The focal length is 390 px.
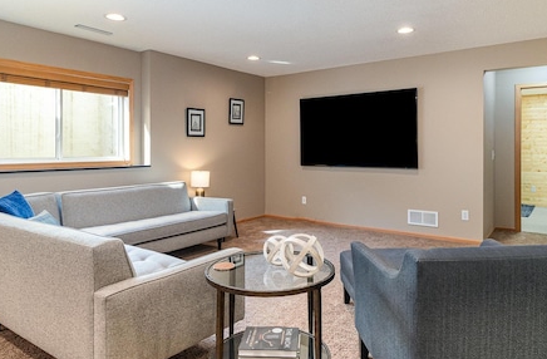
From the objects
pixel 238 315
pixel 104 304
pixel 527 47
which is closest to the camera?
pixel 104 304

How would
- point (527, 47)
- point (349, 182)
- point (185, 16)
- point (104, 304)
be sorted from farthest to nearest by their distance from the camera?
point (349, 182)
point (527, 47)
point (185, 16)
point (104, 304)

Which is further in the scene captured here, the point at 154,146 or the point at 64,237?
the point at 154,146

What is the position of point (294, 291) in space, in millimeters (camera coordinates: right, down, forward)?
(86, 451, 1601)

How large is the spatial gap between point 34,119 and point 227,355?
3315mm

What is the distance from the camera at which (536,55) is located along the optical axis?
3959 millimetres

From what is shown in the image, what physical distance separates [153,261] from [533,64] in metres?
4.22

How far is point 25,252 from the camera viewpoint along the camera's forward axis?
2.06 metres

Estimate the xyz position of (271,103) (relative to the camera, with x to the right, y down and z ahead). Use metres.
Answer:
(-0.03, -1.25, 6.24)

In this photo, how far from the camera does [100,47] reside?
4.27m

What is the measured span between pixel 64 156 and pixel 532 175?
27.4 feet

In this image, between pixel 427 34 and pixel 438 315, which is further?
pixel 427 34

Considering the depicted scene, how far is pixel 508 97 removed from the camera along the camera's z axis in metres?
5.09

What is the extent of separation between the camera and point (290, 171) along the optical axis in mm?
6112

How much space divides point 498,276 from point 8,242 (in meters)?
2.38

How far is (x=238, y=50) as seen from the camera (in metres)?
4.52

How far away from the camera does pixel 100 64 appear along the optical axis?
14.1ft

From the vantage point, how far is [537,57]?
3.95 m

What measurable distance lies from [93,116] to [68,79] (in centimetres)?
49

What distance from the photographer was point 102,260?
1750 millimetres

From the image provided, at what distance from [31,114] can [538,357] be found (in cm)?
440

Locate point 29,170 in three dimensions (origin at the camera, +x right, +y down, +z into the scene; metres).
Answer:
(-2.31, -0.10, 3.75)

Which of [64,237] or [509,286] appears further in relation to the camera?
[64,237]
